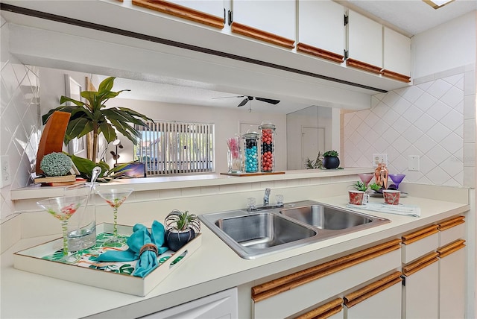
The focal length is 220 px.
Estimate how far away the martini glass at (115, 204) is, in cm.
82.9
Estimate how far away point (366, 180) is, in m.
1.656
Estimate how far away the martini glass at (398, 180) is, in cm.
170.3
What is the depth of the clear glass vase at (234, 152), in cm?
149.0
